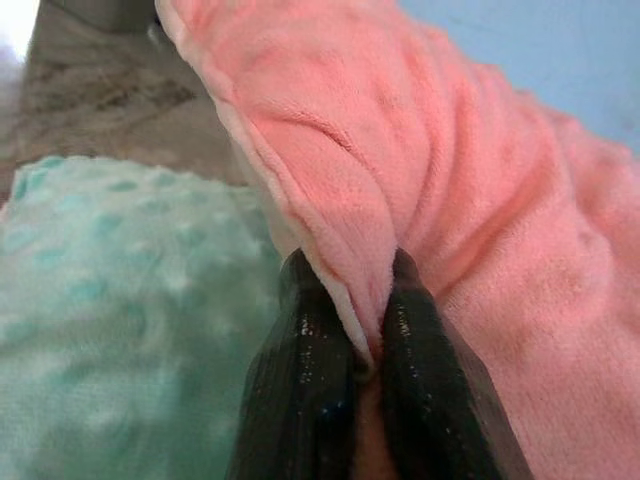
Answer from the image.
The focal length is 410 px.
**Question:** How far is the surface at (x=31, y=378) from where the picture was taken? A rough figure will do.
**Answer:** 12 centimeters

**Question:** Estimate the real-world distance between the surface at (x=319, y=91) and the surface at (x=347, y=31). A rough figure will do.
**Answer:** 3 centimeters

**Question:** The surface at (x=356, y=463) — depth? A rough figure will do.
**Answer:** 6 centimeters

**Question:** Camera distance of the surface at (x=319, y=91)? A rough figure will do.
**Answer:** 9 centimeters

